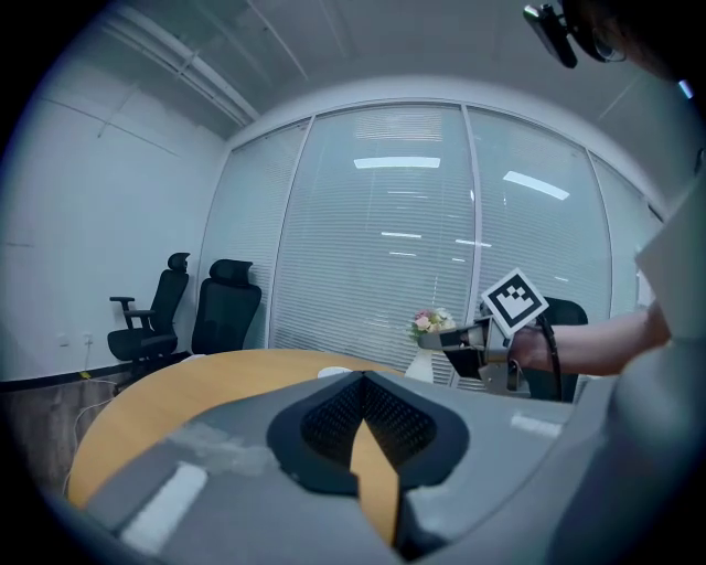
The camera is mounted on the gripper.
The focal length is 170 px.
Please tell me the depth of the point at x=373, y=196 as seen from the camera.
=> It's 31.9 in away.
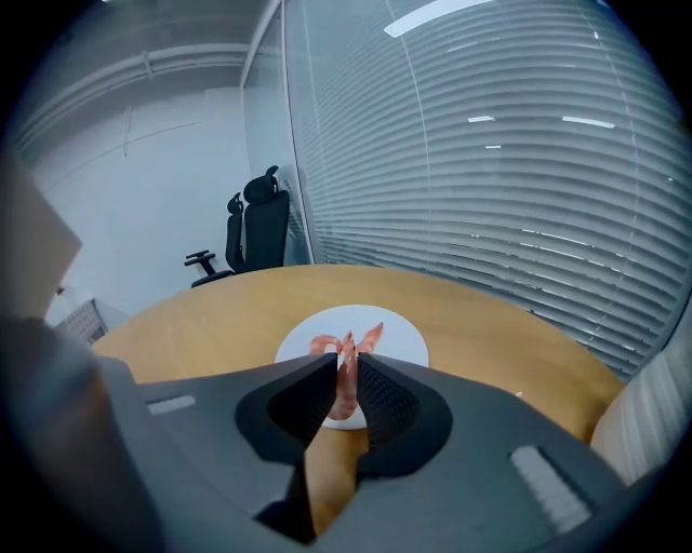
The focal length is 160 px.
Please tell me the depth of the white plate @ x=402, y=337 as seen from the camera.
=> It's 6.4 in away.
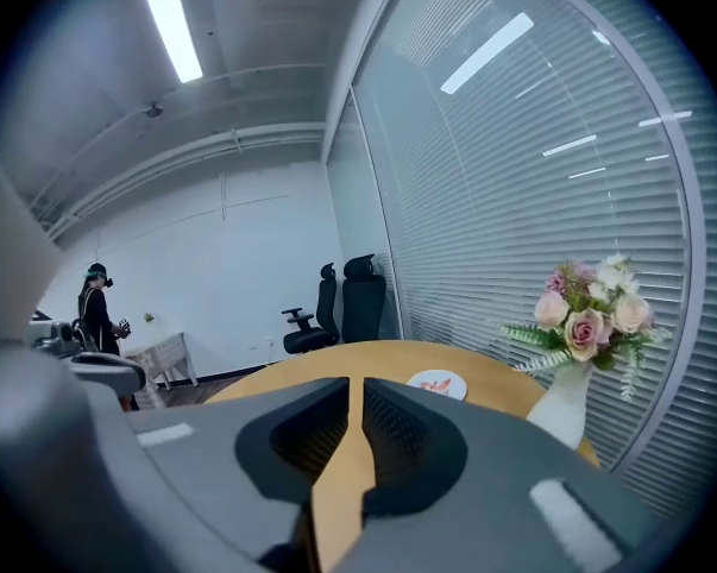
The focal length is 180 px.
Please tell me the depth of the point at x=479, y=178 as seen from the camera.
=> It's 16.3 in away.
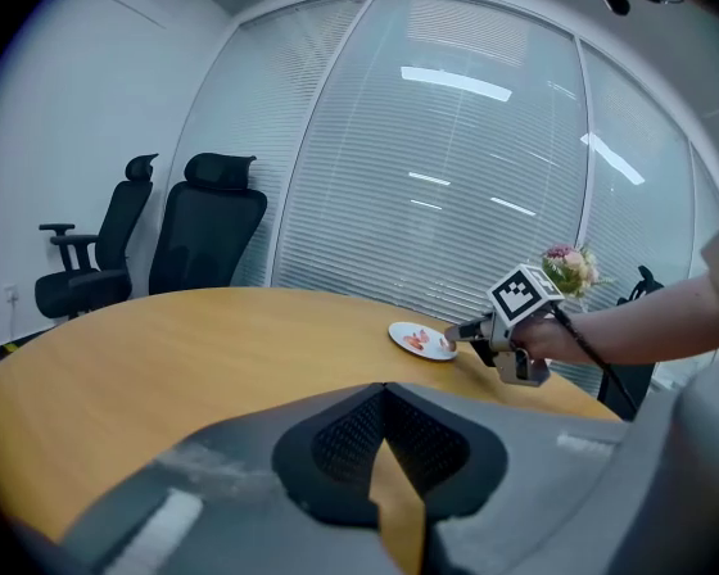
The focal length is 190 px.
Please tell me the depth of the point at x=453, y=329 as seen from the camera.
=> It's 12.0 in away.
